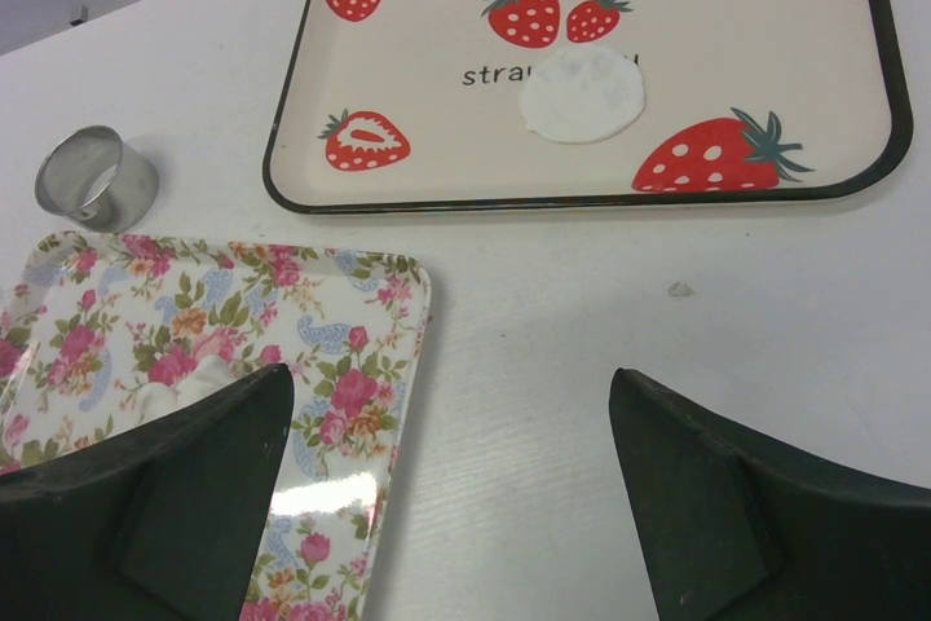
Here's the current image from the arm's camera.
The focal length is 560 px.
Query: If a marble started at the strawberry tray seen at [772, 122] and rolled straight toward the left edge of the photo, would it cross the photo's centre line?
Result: Yes
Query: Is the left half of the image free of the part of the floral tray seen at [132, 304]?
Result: No
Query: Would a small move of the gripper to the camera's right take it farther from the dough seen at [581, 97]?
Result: No
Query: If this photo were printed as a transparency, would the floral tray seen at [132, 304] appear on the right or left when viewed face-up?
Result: Left
